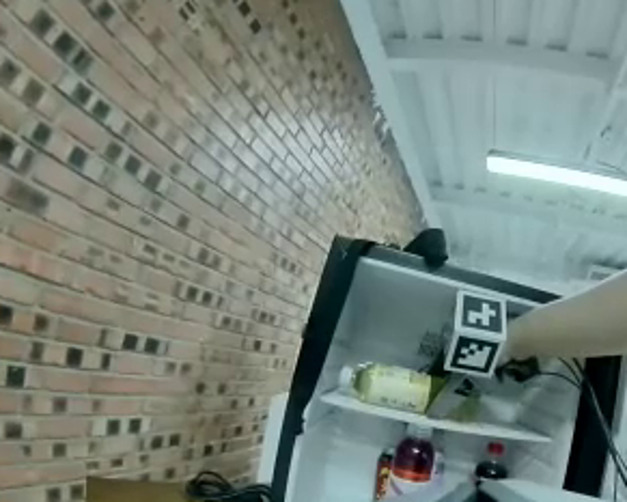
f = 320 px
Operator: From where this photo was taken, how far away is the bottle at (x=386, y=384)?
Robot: 45.8 centimetres
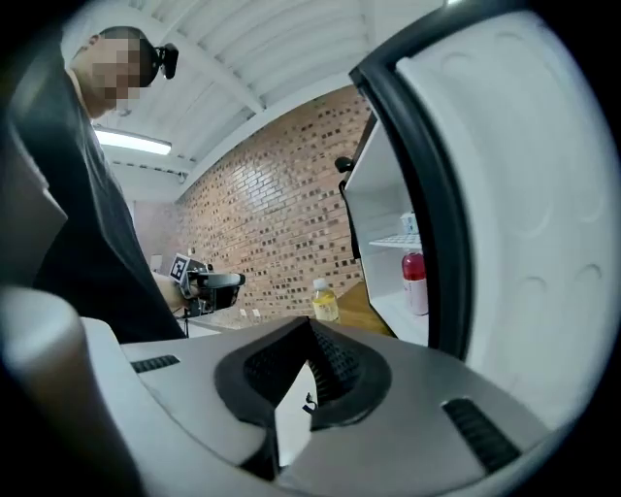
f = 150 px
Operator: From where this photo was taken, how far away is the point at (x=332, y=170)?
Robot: 121.6 centimetres
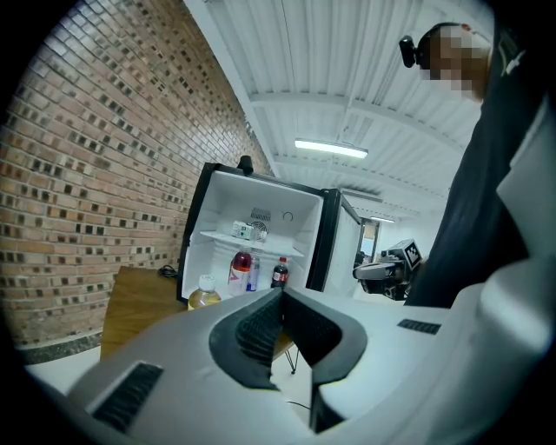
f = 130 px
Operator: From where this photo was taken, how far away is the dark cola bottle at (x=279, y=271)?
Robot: 53.5 centimetres
